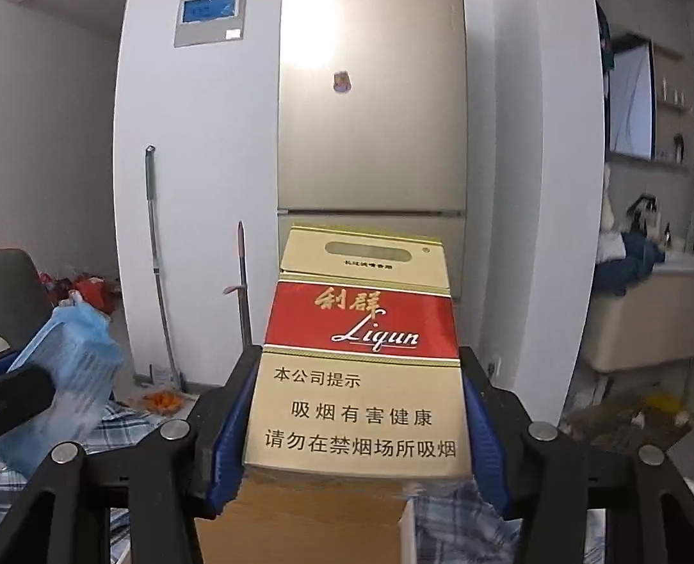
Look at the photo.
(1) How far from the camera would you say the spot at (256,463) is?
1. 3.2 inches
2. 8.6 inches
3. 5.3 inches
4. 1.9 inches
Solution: 1
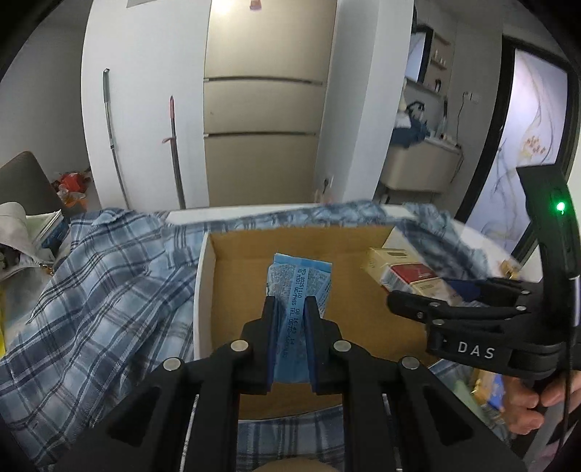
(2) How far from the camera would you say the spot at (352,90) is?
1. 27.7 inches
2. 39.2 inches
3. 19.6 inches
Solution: 2
